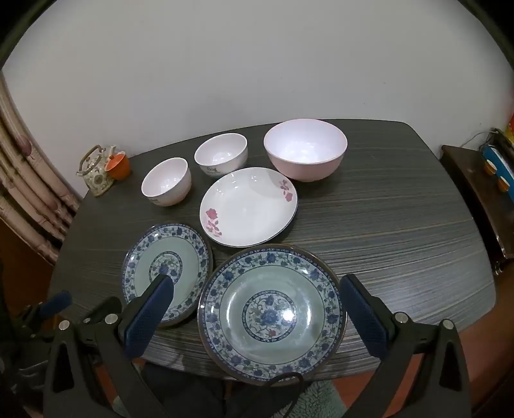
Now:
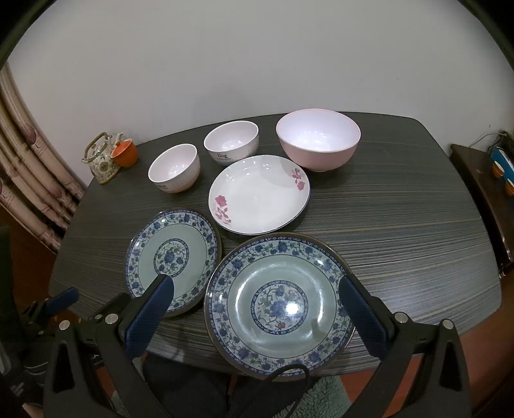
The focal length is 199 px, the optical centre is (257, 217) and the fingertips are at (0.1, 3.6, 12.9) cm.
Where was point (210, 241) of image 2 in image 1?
[202, 253]
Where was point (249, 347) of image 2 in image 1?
[241, 354]
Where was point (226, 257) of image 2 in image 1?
[218, 269]
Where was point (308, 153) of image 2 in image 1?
[294, 165]
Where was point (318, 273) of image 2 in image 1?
[306, 283]
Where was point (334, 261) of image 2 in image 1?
[321, 270]
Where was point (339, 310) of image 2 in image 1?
[328, 318]
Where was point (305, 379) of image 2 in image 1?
[298, 383]
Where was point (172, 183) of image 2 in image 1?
[164, 197]
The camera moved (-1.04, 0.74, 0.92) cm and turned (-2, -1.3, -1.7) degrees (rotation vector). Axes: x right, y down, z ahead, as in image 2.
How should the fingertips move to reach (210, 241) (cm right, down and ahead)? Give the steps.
Same point in image 1: (202, 253)
Lens distortion: small
Corrected for the turn = (202, 253) rotated by (2, 1.3, 1.7) degrees = (206, 244)
Shift in x = 206 − 210 = -4 px, too small to triangulate
Estimated depth ≈ 29.3 cm
Right of the camera = (x − centre x) × depth ÷ focal length = (210 − 257) × 29.3 ÷ 199 = -6.9 cm
Down from the camera = (y − centre y) × depth ÷ focal length = (241 − 217) × 29.3 ÷ 199 = 3.5 cm
From the fingertips = (right, down, depth) − fingertips = (-6.9, 3.5, 29.3) − (0.1, 3.6, 12.9) = (-7.0, -0.1, 16.4) cm
Between the fingers? no
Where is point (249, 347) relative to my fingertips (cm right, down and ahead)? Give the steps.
Same point in image 1: (241, 354)
Lens distortion: too large to triangulate
Estimated depth ≈ 20.0 cm
Right of the camera ≈ -0.9 cm
Down from the camera ≈ 15.5 cm
From the fingertips = (right, down, depth) − fingertips = (-0.9, 15.5, 20.0) − (0.1, 3.6, 12.9) = (-1.0, 11.9, 7.1) cm
Between the fingers? no
